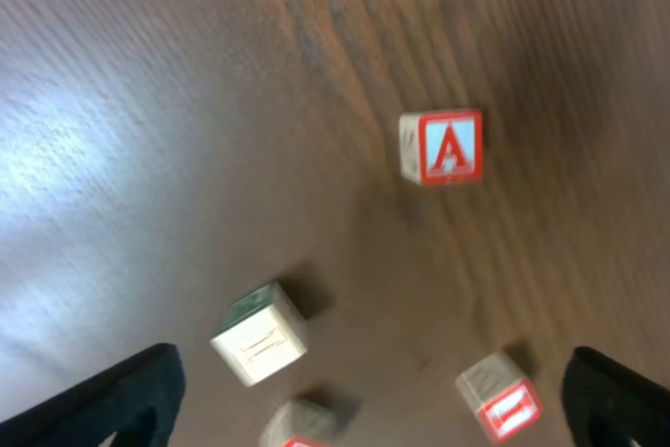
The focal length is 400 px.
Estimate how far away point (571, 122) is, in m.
0.217
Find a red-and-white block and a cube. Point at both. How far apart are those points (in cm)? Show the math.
Red-and-white block: at (496, 389), depth ≈ 22.0 cm
Cube: at (300, 427), depth ≈ 21.1 cm
Offset in the image plane ≈ 10.7 cm
Depth offset = 22.0 - 21.1 = 0.9 cm
Straight-line distance = √(offset in the image plane² + depth offset²) = √(10.7² + 0.9²) = 10.7 cm
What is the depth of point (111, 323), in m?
0.196
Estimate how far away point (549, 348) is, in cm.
25.6
